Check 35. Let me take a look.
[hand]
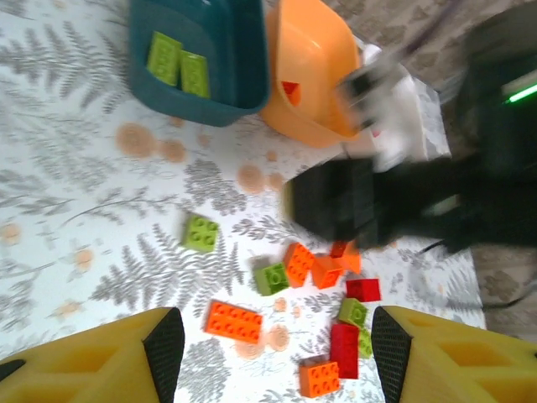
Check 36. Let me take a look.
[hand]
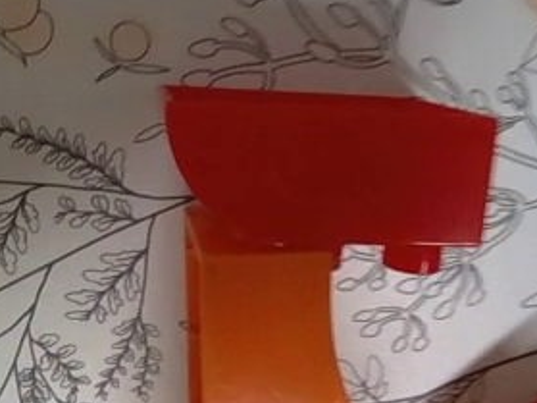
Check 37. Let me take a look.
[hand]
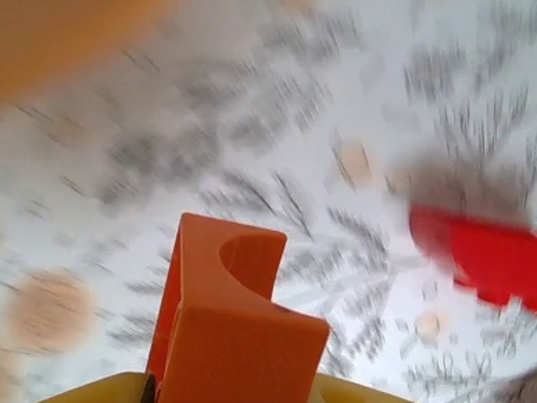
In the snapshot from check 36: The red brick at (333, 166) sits 10.5 cm from the camera.
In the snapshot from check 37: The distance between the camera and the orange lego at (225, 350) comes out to 6.6 cm.
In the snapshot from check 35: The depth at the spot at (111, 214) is 31.4 cm.
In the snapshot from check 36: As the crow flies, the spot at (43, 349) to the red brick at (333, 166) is 6.7 cm.
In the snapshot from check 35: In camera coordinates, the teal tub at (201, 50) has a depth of 43.0 cm.
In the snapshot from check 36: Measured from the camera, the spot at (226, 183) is 10.4 cm away.
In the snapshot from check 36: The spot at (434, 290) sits 14.7 cm from the camera.
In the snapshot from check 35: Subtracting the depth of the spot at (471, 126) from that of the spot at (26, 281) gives 10.8 cm.
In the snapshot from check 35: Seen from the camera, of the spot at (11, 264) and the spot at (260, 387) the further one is the spot at (260, 387).
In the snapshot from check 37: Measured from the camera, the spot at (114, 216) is 18.2 cm away.
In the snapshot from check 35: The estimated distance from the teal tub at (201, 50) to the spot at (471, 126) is 37.2 cm.
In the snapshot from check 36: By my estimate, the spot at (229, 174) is 10.3 cm from the camera.
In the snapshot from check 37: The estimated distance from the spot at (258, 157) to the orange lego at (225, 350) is 12.5 cm.
